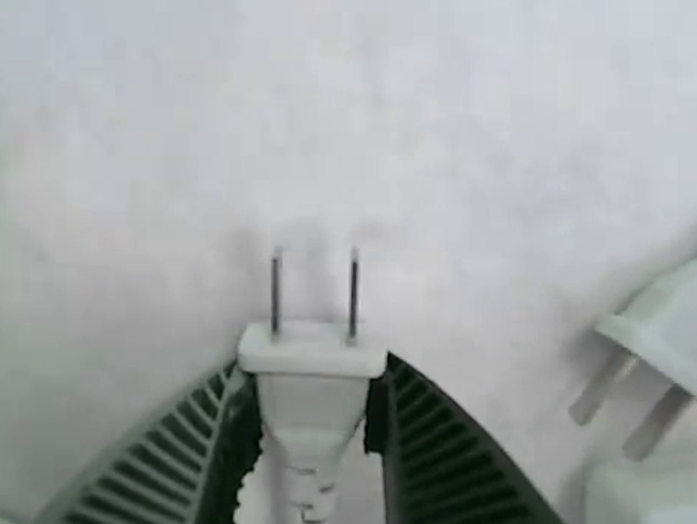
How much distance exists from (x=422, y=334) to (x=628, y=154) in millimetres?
51

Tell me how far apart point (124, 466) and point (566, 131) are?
9.5cm

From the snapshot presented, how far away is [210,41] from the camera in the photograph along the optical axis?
117 mm

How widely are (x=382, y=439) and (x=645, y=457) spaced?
0.063 meters

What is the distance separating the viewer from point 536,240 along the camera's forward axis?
0.131 meters

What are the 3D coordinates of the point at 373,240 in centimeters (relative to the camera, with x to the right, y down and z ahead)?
(0.5, -0.4, 12.9)

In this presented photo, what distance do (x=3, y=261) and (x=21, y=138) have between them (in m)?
0.024

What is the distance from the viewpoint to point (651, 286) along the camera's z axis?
138mm

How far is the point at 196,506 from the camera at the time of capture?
9.1cm

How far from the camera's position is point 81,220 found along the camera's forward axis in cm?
12.3

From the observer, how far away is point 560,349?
0.139m

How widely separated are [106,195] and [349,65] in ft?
0.164

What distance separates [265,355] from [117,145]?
0.046 metres

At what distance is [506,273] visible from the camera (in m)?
0.132

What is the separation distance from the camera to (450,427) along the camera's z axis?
0.107 meters

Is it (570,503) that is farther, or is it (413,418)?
(570,503)

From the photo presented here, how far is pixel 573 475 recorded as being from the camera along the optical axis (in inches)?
5.78

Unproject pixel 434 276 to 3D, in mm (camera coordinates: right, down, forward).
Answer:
(17, 3, 131)

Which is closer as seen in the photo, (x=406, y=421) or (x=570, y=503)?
(x=406, y=421)

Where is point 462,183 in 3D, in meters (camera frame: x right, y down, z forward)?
(0.021, -0.015, 0.127)
